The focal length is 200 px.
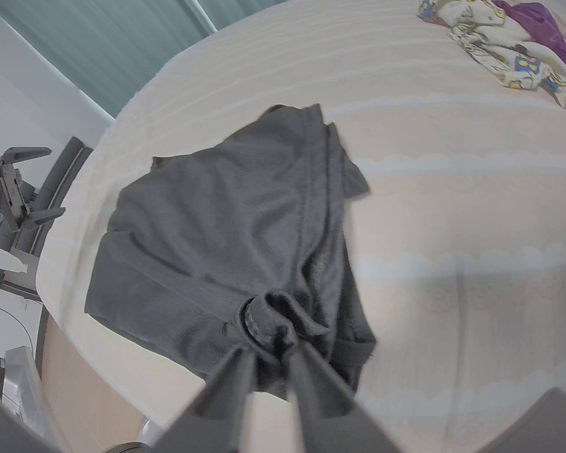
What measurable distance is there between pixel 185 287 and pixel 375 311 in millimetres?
145

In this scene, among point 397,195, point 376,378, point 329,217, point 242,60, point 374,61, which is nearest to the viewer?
point 376,378

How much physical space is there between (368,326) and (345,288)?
29 mm

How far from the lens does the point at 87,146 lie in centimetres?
144.9

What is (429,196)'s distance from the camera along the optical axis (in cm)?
12.2

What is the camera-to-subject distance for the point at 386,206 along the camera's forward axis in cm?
13.0

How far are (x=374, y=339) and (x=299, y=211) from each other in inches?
3.97

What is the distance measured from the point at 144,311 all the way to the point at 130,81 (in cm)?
220.8

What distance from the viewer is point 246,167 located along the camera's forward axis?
0.19 meters

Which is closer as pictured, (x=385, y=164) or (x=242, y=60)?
(x=385, y=164)

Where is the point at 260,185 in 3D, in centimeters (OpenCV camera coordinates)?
(-1.9, -3.6, 17.7)

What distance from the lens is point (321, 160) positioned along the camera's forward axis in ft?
0.54

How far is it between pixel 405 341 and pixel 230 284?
0.12 meters

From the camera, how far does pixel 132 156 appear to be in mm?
352

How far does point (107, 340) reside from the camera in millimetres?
161

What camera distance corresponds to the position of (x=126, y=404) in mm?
124

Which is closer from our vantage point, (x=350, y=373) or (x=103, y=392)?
(x=350, y=373)

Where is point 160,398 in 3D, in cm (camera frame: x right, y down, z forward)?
(-9.8, 14.1, 11.6)

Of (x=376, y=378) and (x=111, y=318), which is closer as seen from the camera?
(x=376, y=378)

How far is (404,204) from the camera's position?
0.13 metres

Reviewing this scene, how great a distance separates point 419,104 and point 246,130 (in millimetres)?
174

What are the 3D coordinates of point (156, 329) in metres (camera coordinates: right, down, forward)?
(-0.111, 0.090, 0.147)

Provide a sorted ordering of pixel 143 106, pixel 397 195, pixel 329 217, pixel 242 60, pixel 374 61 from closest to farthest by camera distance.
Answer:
pixel 397 195, pixel 329 217, pixel 374 61, pixel 242 60, pixel 143 106
